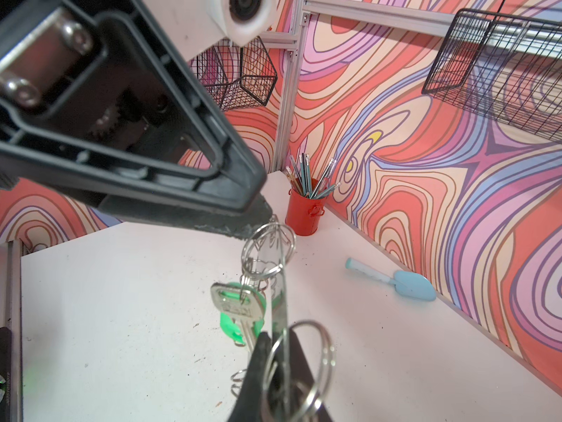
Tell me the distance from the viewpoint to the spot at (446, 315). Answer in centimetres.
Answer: I'd estimate 52.2 centimetres.
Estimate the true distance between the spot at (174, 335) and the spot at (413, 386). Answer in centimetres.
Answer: I'd say 42.1 centimetres.
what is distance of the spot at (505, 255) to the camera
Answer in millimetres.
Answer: Close to 477 millimetres.
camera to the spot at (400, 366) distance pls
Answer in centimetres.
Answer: 43.0 centimetres, roughly.
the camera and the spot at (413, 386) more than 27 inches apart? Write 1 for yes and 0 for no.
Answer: 0
